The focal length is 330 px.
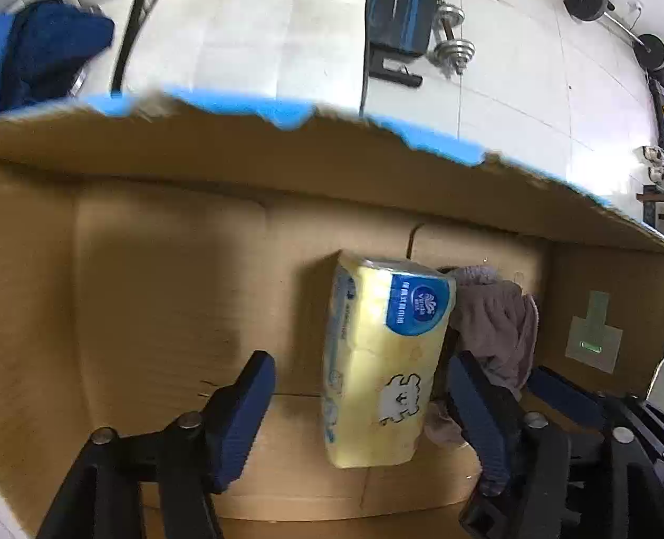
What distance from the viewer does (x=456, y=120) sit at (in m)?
0.876

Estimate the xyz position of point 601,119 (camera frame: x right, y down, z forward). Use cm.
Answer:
(122.1, -70.3, 98.0)

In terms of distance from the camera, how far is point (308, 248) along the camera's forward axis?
171 millimetres

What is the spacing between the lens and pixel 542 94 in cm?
91.3

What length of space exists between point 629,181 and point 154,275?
6.080 feet

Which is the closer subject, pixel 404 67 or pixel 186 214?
pixel 186 214

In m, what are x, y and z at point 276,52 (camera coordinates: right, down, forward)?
(-0.095, -0.344, 0.427)

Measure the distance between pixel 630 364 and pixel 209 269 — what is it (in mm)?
239

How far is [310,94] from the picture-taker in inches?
17.72

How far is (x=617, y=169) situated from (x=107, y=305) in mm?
1774

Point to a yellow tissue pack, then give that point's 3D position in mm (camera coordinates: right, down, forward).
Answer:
(384, 370), at (20, 39, 119)

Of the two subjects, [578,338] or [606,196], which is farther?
[606,196]

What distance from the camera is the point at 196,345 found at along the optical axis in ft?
0.549

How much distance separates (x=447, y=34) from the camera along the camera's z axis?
2.561 ft

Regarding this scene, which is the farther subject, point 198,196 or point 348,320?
point 198,196

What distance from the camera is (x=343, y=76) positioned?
1.493 ft

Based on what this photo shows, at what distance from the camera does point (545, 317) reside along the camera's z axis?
18.7 cm

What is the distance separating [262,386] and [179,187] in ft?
0.367
